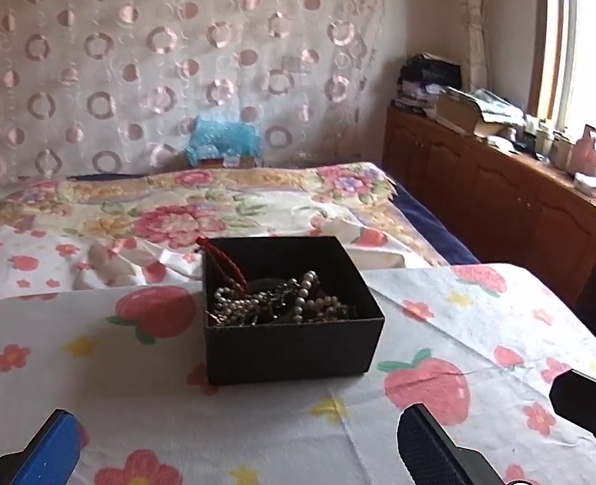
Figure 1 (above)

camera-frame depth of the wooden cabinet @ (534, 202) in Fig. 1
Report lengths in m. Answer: about 1.37 m
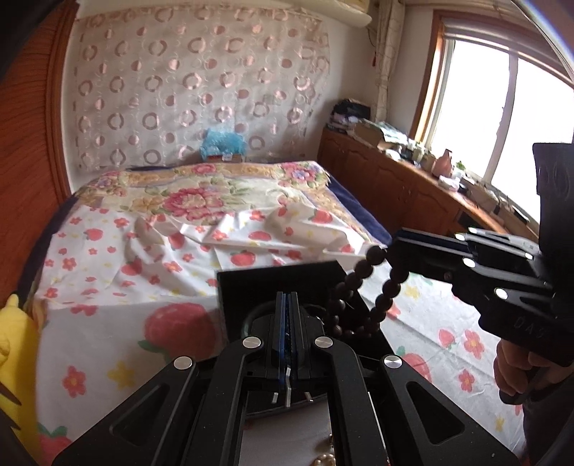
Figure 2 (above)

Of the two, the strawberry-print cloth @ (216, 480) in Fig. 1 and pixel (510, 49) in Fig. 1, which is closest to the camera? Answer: the strawberry-print cloth @ (216, 480) in Fig. 1
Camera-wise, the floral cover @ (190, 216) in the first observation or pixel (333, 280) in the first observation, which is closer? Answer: pixel (333, 280) in the first observation
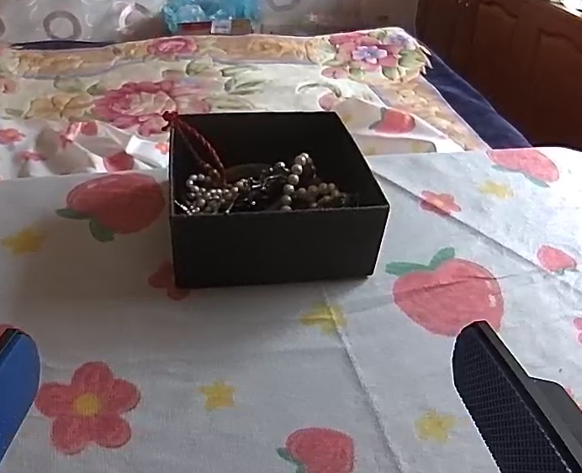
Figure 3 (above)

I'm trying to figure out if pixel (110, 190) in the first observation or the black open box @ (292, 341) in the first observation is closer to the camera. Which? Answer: the black open box @ (292, 341) in the first observation
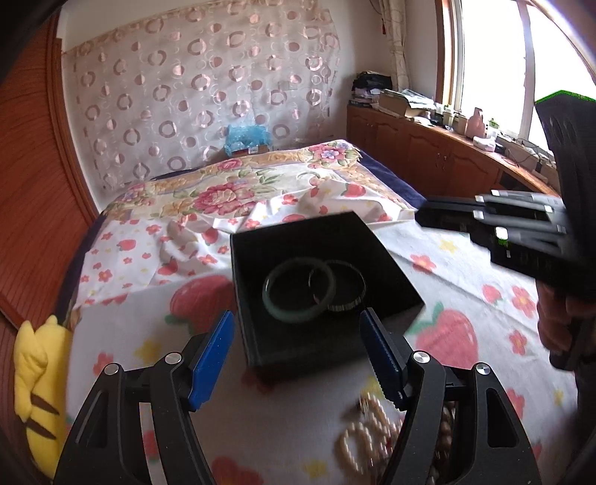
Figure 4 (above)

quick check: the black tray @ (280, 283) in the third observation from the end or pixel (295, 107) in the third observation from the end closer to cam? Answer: the black tray @ (280, 283) in the third observation from the end
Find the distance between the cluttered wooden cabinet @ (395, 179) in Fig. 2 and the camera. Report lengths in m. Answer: about 1.39 m
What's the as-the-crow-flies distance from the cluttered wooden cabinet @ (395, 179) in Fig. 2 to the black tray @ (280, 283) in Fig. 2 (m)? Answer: about 1.49 m
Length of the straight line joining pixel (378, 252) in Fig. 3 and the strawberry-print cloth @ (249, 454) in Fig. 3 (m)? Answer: about 0.15 m
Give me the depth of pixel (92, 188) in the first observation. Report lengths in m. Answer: about 1.26 m
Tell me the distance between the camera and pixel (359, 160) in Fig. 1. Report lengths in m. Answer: about 2.37 m
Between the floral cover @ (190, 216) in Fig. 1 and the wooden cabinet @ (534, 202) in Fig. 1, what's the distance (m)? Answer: about 1.28 m
